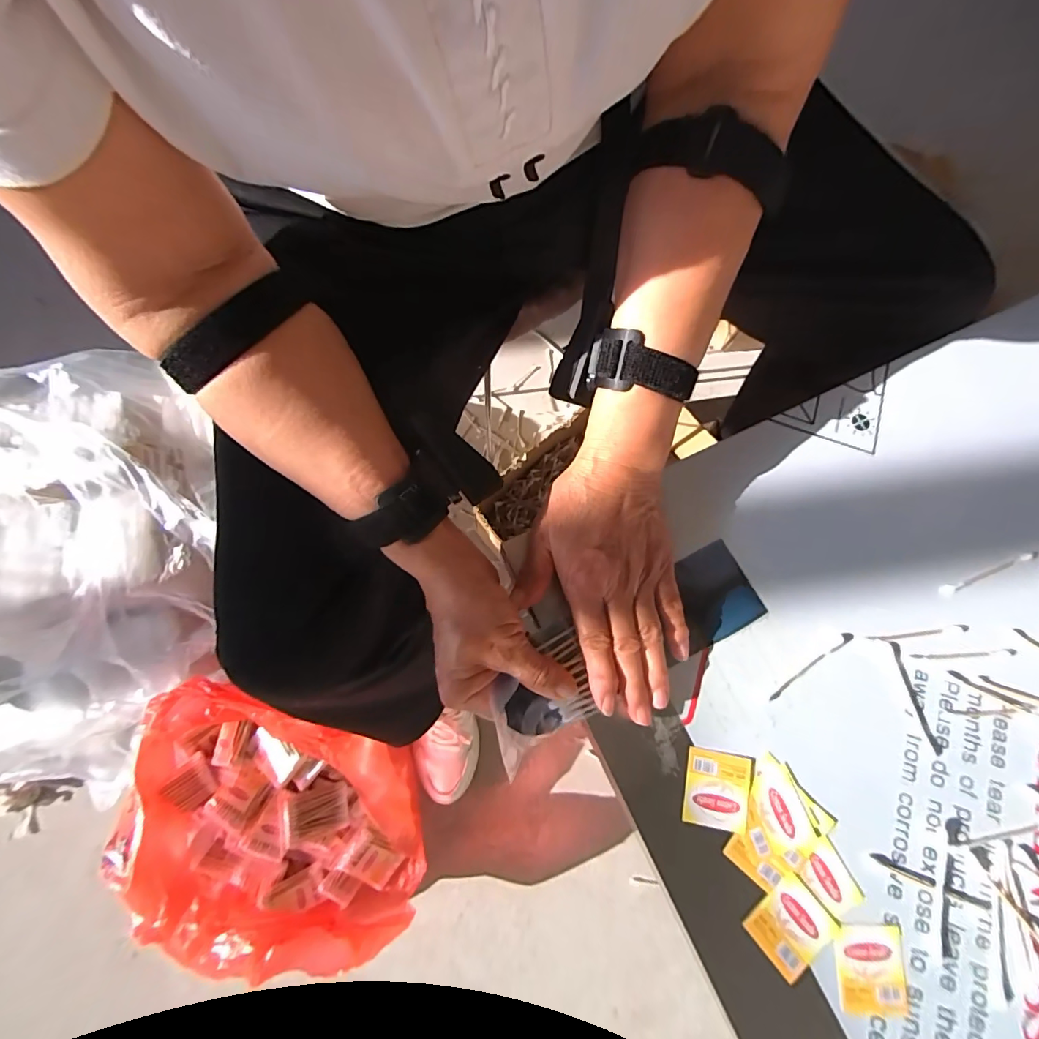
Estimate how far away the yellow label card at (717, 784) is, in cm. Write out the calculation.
Opposite edges: (721, 752), (712, 829)
Actual size ~ 4.9 cm
Size in the image = sqrt((721 - 712)**2 + (829 - 752)**2) = 78 px
Focal length ~ 460 px
Distance from the camera = focal length * actual size / size in the image = 460 * 4.9 / 78 = 28.9 cm
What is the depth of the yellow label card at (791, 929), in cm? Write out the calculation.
Opposite edges: (761, 900), (817, 956)
Actual size ~ 4.7 cm
Size in the image = sqrt((817 - 761)**2 + (956 - 900)**2) = 79 px
Distance from the camera = focal length * actual size / size in the image = 460 * 4.7 / 79 = 27.4 cm
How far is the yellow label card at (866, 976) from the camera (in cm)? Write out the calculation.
Opposite edges: (871, 925), (871, 1017)
Actual size ~ 5.4 cm
Size in the image = 1017 - 925 = 92 px
Distance from the camera = focal length * actual size / size in the image = 460 * 5.4 / 92 = 27.0 cm
